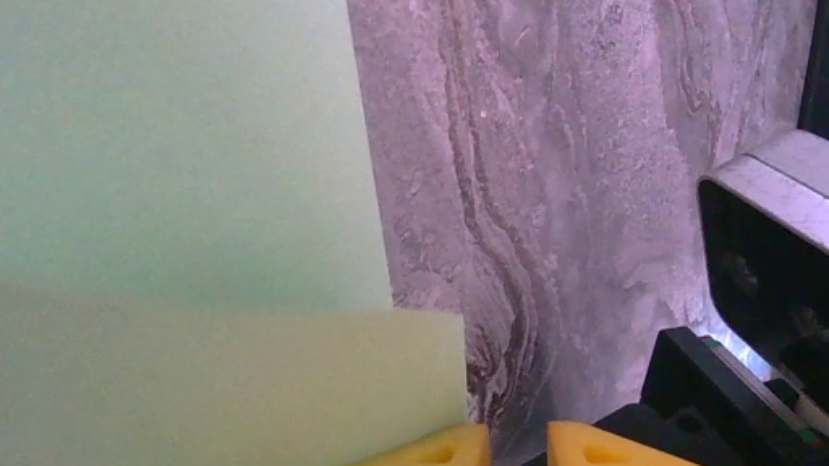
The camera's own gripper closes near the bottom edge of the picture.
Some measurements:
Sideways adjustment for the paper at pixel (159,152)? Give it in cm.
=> left: 3.7
